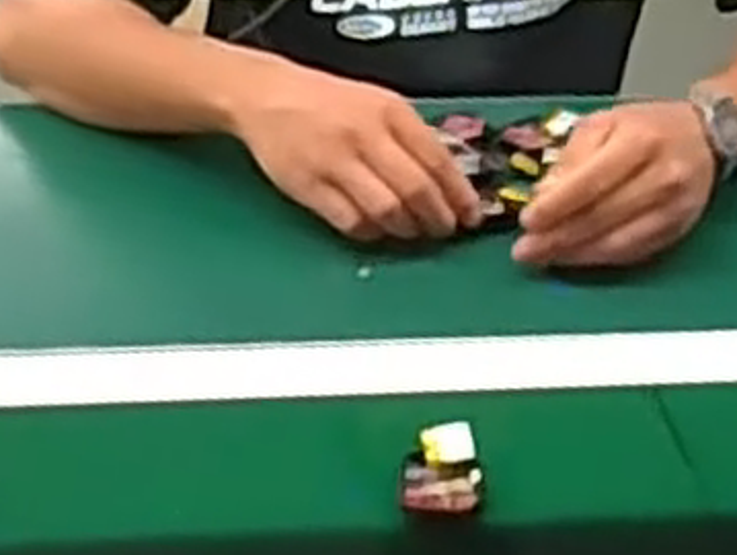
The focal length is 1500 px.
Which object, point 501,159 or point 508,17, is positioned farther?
point 508,17

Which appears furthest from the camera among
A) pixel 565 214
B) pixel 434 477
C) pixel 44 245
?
pixel 44 245

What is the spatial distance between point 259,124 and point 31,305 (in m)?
0.162

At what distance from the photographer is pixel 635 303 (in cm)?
80.7

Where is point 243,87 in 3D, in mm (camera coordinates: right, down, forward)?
(-70, -107, 862)

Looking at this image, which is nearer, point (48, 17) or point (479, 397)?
point (479, 397)

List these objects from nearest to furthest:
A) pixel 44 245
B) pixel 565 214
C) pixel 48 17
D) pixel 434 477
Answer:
pixel 434 477 → pixel 565 214 → pixel 44 245 → pixel 48 17

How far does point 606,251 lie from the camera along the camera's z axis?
2.610ft

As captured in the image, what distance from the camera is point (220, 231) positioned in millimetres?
884

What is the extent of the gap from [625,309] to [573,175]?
0.076 metres

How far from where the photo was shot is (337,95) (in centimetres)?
83.4

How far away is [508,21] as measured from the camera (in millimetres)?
1092

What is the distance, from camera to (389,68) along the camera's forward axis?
3.563 feet

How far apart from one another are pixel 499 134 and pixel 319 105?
0.155 meters

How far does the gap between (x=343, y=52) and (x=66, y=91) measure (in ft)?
0.702

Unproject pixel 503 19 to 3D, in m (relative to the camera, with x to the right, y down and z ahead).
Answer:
(0.098, -0.185, 1.092)

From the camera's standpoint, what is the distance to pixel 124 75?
914mm

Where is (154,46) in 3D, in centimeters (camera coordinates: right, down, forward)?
(-12.5, -13.5, 90.0)

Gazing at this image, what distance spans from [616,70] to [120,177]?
17.02 inches

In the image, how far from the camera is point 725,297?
812 millimetres

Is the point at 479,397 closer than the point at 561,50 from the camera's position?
Yes

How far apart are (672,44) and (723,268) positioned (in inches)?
13.82

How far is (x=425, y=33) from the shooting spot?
1086 millimetres
